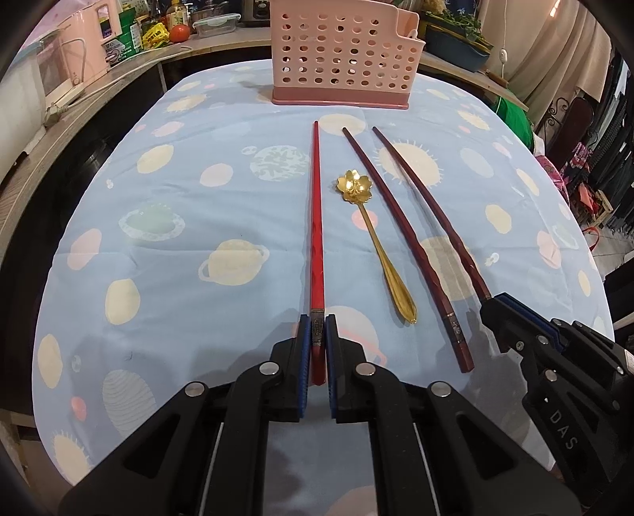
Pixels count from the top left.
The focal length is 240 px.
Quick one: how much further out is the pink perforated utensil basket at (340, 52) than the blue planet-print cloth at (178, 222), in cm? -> Looks like 3.9 cm.
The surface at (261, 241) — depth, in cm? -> The surface at (261, 241) sits about 15.5 cm away.
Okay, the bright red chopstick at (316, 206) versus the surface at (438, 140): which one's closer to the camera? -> Pretty sure it's the bright red chopstick at (316, 206).
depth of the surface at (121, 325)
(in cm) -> The surface at (121, 325) sits about 11.7 cm away.
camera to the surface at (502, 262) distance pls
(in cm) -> I'd say 15.9 cm.
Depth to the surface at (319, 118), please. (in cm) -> I'd say 23.5 cm.
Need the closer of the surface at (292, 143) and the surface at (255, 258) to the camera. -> The surface at (255, 258) is closest.
